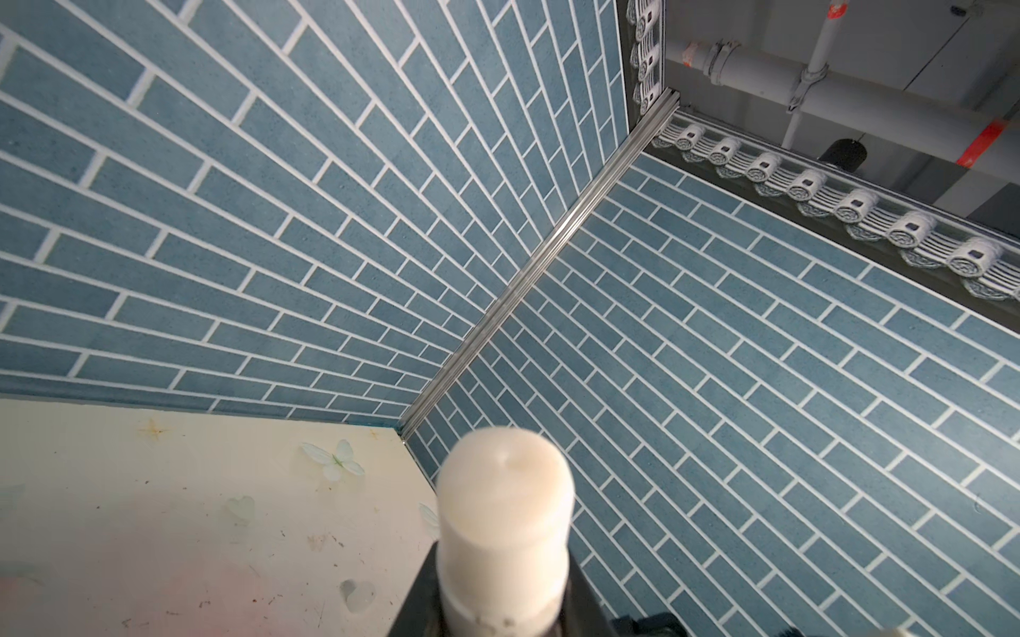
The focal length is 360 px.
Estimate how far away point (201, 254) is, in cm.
41.1
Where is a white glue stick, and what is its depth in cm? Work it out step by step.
Pixel: (504, 494)
Endpoints: (440, 532), (568, 532)
Apparent span = 568 − 440 = 128 px
True span ≈ 2.1 cm
Distance from the camera = focal length × true span / apparent span = 360 × 2.1 / 128 = 5.9 cm
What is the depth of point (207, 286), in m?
0.435
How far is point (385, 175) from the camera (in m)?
0.491
